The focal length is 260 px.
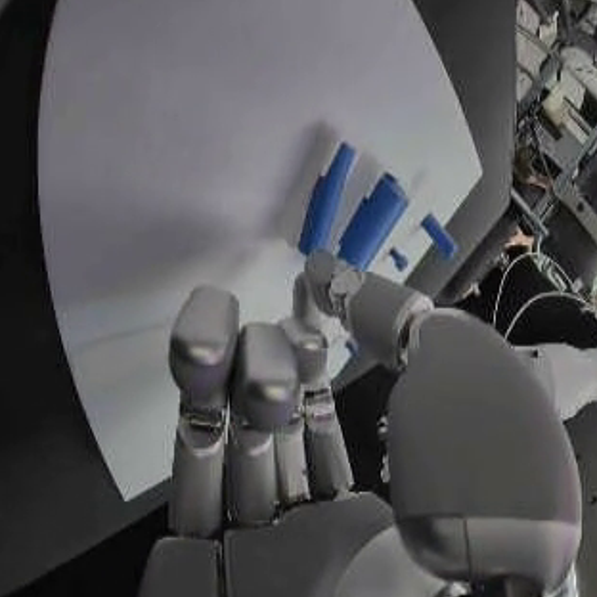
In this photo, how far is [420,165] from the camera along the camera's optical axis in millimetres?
183

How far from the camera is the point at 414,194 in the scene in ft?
0.673

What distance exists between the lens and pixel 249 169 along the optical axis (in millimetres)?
112

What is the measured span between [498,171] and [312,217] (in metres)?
0.367

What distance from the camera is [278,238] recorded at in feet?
0.494

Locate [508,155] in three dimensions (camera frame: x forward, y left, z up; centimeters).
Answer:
(29.1, -30.5, 19.3)

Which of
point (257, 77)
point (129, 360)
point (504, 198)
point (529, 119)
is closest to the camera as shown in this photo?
point (257, 77)

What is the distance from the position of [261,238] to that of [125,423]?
0.137 m

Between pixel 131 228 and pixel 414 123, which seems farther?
pixel 414 123

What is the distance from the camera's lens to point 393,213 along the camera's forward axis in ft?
0.479

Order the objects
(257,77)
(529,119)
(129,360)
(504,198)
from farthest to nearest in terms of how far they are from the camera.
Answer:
(529,119) > (504,198) > (129,360) > (257,77)

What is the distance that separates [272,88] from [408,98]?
88mm

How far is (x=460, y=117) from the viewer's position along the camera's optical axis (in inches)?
6.61

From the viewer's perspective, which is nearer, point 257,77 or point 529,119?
point 257,77

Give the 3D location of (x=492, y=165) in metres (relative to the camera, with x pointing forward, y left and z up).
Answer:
(0.282, -0.262, 0.165)

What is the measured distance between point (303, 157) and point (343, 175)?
0.070 feet

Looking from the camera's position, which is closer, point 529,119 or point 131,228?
point 131,228

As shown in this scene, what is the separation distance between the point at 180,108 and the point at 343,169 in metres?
0.079

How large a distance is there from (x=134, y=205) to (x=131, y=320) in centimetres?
5.0

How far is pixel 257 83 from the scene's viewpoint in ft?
0.289

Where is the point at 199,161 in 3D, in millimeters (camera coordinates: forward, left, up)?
(96, 40, 43)

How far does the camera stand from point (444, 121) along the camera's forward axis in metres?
0.161

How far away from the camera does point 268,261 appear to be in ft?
0.518
